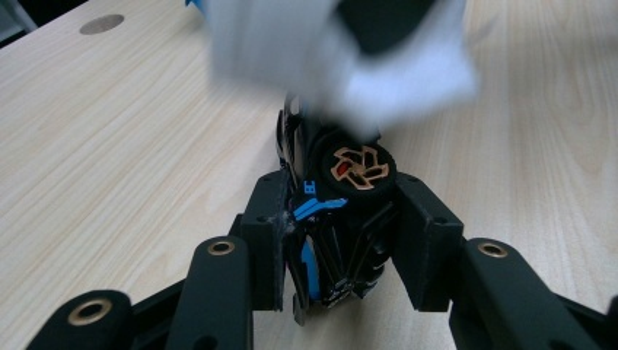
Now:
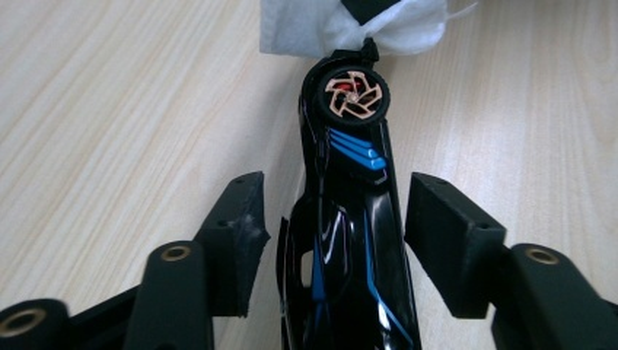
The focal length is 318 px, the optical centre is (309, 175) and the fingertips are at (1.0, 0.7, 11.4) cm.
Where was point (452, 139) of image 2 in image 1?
[440, 170]
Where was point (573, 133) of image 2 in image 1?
[558, 165]
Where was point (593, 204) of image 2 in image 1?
[589, 226]
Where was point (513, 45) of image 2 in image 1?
[492, 99]
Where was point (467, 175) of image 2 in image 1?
[456, 201]
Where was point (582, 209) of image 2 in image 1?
[577, 229]
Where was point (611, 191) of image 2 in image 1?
[606, 213]
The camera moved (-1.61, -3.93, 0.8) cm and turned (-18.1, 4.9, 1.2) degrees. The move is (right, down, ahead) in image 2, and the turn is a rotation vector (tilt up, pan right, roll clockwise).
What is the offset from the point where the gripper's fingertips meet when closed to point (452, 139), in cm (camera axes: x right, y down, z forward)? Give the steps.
Match in image 1: (440, 170)
Lens distortion: small
Corrected for the turn = (440, 170) rotated by (18.1, -4.9, -1.2) degrees = (414, 65)
Parallax in y = 65 - 139 = -74 px
Pixels from centre = 65 - 175 = -110 px
Depth = (focal length * move down - pixels from centre * move ahead) / parallax = (318 * (-3.93) - (-110) * 0.8) / (-74) = (-1249.74 - (-88)) / (-74) = -1161.74 / (-74) = 15.7 cm
Right of the camera = (x - centre x) * depth / focal length = (452 - 309) * 15.7 / 318 = 7.1 cm
Down from the camera = (y - centre y) * depth / focal length = (139 - 175) * 15.7 / 318 = -1.8 cm
Offset = (right, down, depth) - fingertips = (7.1, -1.8, 15.7) - (1.0, 0.7, 11.4) = (6.1, -2.5, 4.3) cm
Between the fingers? no
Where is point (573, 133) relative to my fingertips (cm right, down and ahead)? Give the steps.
Match in image 1: (558, 165)
Lens distortion: small
Corrected for the turn = (558, 165) rotated by (18.1, -4.9, -1.2) degrees = (529, 59)
Parallax in y = 59 - 133 = -74 px
Pixels from centre = 59 - 175 = -116 px
Depth = (focal length * move down - pixels from centre * move ahead) / parallax = (318 * (-3.93) - (-116) * 0.8) / (-74) = (-1249.74 - (-92.8)) / (-74) = -1156.94 / (-74) = 15.6 cm
Right of the camera ~ 13.1 cm
Down from the camera ~ -2.1 cm
Offset = (right, down, depth) - fingertips = (13.1, -2.1, 15.6) - (1.0, 0.7, 11.4) = (12.1, -2.8, 4.2) cm
Between the fingers? no
